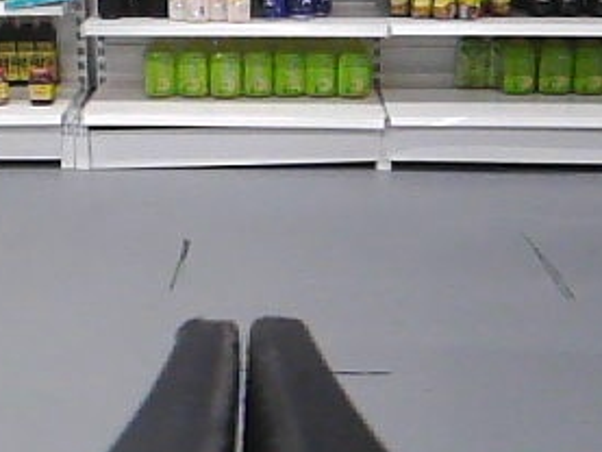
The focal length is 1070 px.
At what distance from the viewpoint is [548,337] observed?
87.53 inches

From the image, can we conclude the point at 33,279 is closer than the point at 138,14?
Yes

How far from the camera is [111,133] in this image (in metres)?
3.119

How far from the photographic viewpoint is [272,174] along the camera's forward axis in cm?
311.4

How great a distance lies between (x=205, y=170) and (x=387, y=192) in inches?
21.51

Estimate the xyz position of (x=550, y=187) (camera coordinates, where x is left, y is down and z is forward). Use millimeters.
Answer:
(-695, -109, 3055)

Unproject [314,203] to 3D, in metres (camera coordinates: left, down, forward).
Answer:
(-0.033, -0.061, 2.916)

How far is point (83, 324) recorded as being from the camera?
7.339 ft

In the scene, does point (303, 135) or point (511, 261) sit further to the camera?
point (303, 135)

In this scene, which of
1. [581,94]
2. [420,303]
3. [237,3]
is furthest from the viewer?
[581,94]

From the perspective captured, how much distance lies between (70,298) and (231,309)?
0.354 meters

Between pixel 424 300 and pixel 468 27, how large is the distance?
1087mm

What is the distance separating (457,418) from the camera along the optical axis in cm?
194.0

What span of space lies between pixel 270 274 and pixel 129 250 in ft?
1.209

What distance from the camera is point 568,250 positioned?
2.651 meters

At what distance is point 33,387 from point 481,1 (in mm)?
1845

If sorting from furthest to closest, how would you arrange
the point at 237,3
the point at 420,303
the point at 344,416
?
the point at 237,3 → the point at 420,303 → the point at 344,416

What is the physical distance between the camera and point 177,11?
3.104 m

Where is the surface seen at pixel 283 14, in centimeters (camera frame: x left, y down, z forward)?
(5.2, -63.1, 316.3)

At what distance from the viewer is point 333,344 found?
2183 mm

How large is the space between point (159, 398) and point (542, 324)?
2.251 meters

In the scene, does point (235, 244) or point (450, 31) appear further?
point (450, 31)

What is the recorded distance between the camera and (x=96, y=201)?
2.907m
